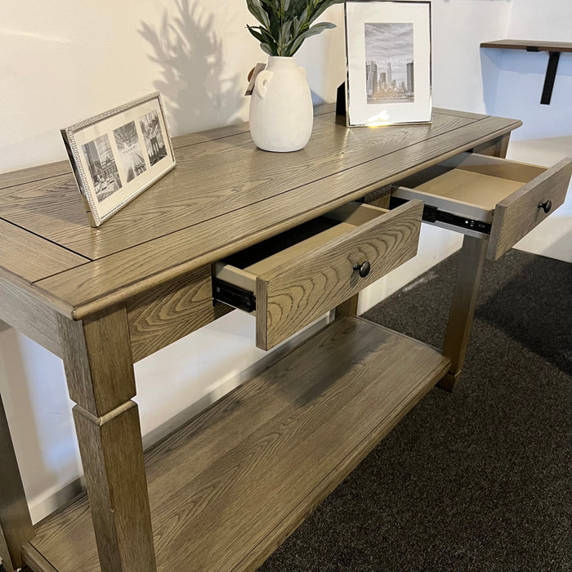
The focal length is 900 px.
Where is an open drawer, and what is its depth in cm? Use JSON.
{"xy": [315, 265], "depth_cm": 173.5}
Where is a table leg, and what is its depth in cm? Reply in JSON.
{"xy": [109, 439], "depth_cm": 160.8}
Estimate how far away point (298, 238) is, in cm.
203.7
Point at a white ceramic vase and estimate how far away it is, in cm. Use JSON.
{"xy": [281, 107], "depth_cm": 213.5}
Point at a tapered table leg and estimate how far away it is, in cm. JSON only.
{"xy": [463, 307], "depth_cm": 284.8}
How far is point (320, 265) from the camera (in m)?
1.75
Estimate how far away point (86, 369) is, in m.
1.55
